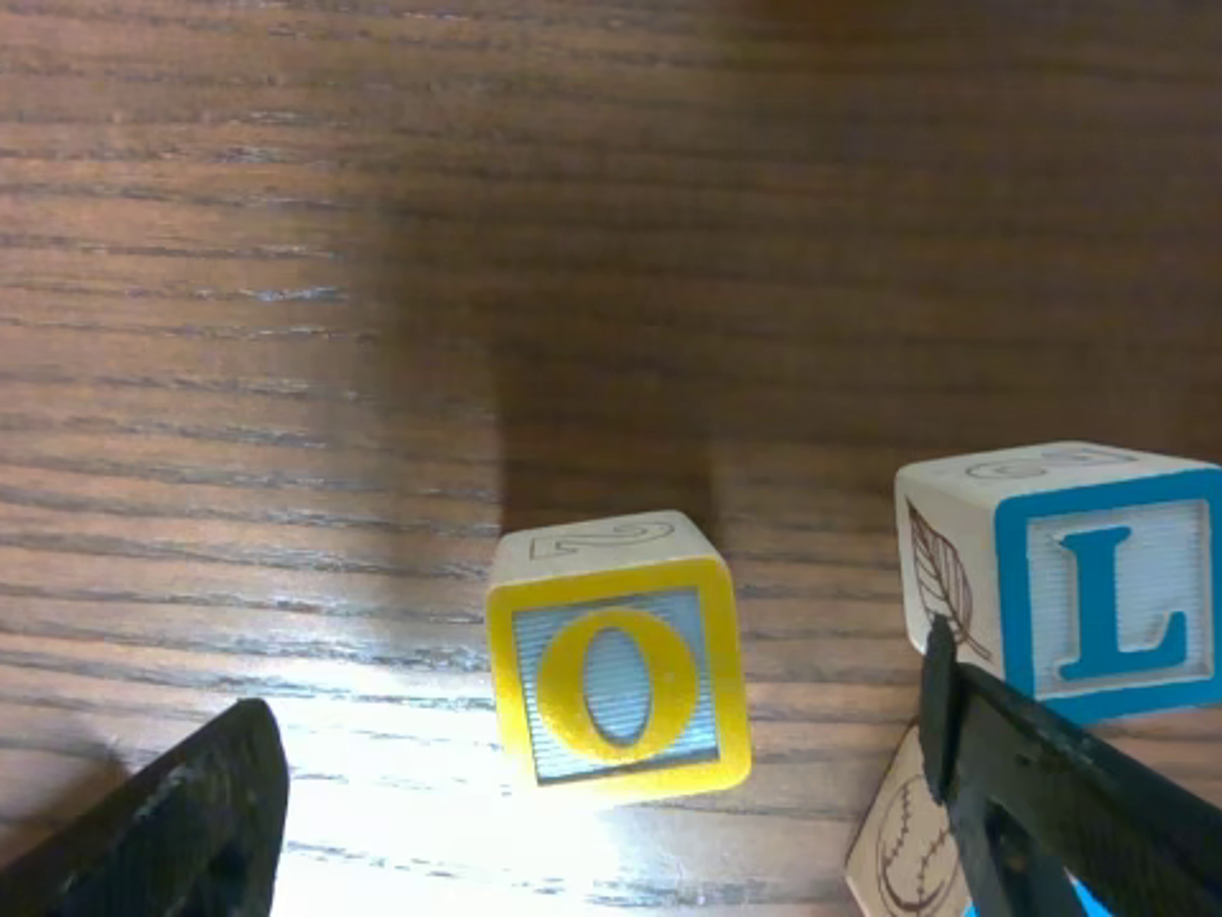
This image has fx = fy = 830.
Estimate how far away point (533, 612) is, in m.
0.097
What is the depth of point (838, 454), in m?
0.128
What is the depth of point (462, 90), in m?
0.120
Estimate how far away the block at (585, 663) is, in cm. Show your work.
Actual size ≈ 2.9 cm
Opposite edges: (496, 675), (736, 645)
Size in the image = √((736 - 496)² + (675 - 645)²) = 242 px
Depth = focal length × actual size / size in the image = 830 × 2.9 / 242 = 9.9 cm
